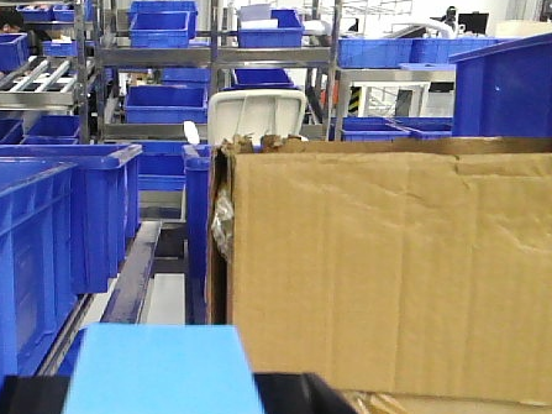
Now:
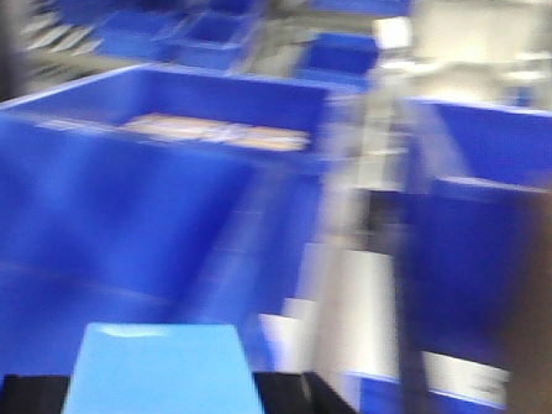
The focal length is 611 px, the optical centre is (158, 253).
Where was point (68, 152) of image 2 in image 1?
out of view
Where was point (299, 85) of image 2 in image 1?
[101, 144]
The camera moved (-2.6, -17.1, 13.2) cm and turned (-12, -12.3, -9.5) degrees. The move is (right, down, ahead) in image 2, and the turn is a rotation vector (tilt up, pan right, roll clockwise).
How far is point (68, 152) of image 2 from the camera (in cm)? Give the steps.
In image 1: out of view, so can't triangulate
Estimated depth: about 57.2 cm
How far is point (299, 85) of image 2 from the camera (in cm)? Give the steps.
In image 1: (101, 144)
Lens distortion: small
Corrected for the turn = (101, 144) rotated by (12, 12.3, 9.5) degrees = (265, 6)
Disparity in y = 6 - 85 = -79 px
Pixels from centre = 6 - 253 = -247 px
Depth = (focal length * move down - pixels from centre * move ahead) / disparity = (611 * (-17.1) - (-247) * 13.2) / (-79) = (-10448.1 - (-3260.4)) / (-79) = -7187.7 / (-79) = 91.0 cm
